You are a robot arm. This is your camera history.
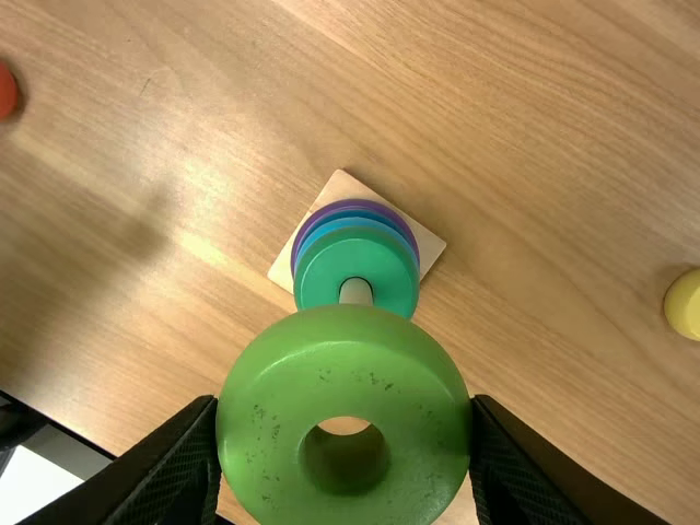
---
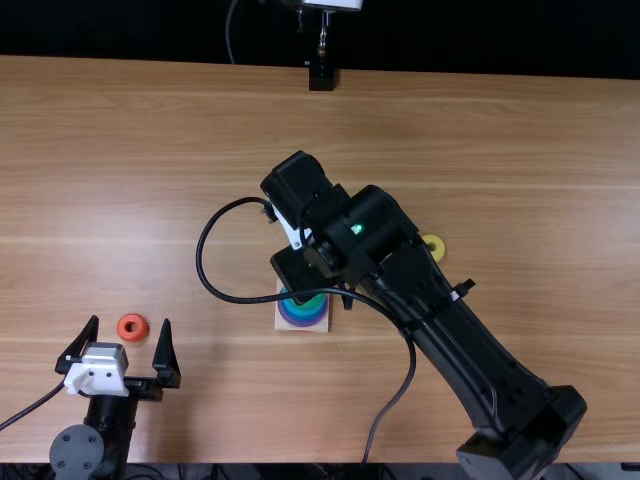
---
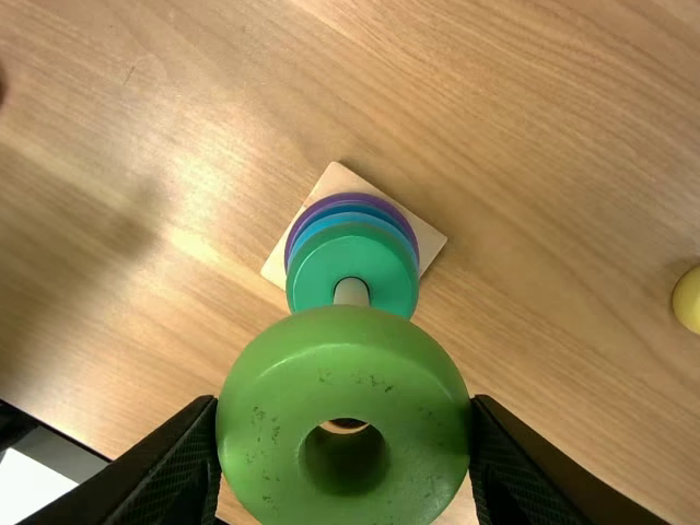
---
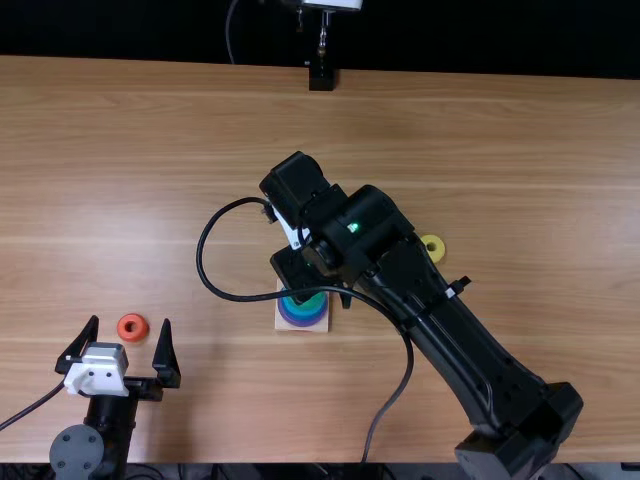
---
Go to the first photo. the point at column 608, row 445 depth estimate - 31.3 cm.
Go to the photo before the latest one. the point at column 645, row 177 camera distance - 26.3 cm.
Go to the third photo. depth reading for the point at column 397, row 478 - 8.1 cm.
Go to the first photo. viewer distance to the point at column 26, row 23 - 26.8 cm.
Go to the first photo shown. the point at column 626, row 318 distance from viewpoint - 29.3 cm.
